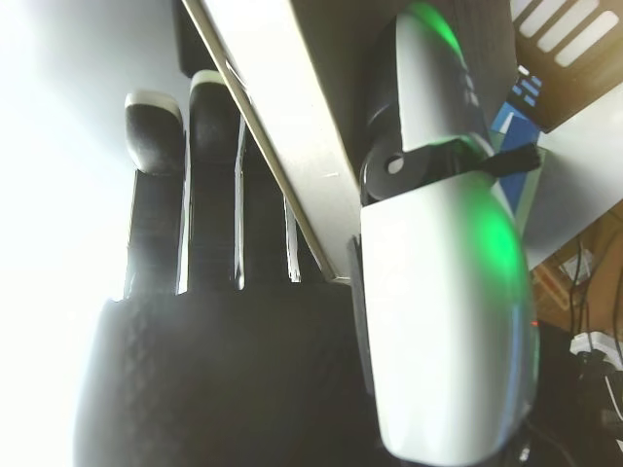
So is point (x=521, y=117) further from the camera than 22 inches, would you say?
No
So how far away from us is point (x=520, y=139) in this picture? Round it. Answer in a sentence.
Point (x=520, y=139) appears at a camera distance of 12 inches.
